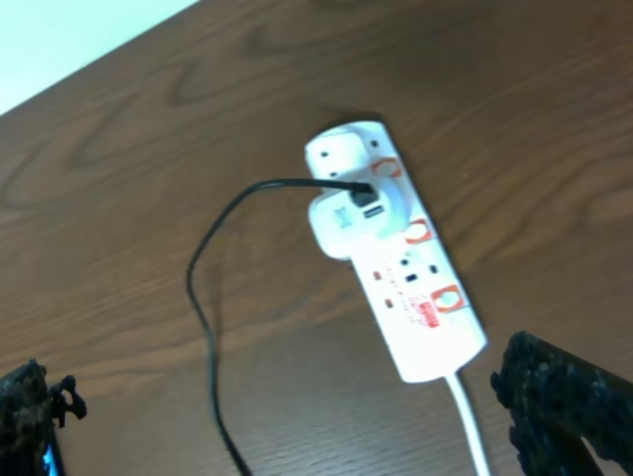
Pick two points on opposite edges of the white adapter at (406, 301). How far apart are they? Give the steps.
True size ≈ 6.7 cm
Endpoints: (376, 317), (457, 277)
Size in the image = sqrt((457 - 376)^2 + (317 - 277)^2) = 90 px
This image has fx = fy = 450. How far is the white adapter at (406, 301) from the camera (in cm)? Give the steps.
Depth = focal length * true size / size in the image = 450 * 6.7 / 90 = 33.5 cm
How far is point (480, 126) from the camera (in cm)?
37.0
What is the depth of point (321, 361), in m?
0.373
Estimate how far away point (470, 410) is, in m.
0.329
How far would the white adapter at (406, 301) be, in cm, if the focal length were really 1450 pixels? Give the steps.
Depth = focal length * true size / size in the image = 1450 * 6.7 / 90 = 107.9 cm
